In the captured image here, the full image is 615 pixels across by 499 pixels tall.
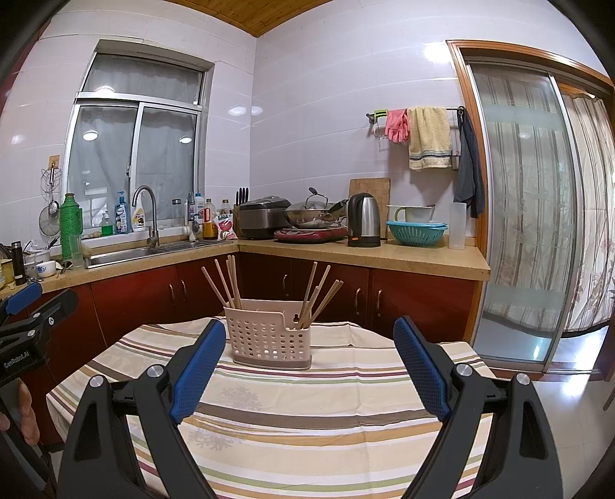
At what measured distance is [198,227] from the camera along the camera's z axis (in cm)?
144.2

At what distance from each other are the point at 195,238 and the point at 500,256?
198.5 cm

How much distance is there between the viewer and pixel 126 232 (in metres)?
1.140

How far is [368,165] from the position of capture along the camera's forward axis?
131.5cm

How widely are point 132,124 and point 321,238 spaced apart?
63.08 inches

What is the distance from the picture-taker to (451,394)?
0.205 feet

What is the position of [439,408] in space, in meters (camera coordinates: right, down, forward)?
(0.046, 0.052, 0.061)

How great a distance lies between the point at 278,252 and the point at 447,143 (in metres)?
1.018

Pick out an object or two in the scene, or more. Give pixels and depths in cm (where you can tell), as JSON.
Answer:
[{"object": "teal colander", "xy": [417, 232], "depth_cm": 95.1}, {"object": "sink", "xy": [123, 257]}, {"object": "kitchen worktop", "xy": [361, 255], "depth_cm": 81.7}, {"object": "kettle", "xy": [363, 221], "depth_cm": 96.4}, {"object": "wok", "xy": [313, 215], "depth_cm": 117.3}]

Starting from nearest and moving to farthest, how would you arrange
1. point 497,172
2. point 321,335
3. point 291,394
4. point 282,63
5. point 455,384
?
point 455,384 → point 291,394 → point 321,335 → point 497,172 → point 282,63

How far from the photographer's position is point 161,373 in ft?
0.226

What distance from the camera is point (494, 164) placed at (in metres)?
1.032

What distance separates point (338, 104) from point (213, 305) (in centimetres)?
147.3

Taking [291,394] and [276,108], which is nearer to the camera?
[291,394]

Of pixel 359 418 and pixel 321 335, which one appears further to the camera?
pixel 321 335

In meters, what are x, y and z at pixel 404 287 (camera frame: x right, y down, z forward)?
(0.322, 0.097, 0.748)

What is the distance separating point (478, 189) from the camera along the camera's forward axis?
875 mm

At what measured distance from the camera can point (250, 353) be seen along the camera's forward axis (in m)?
0.494
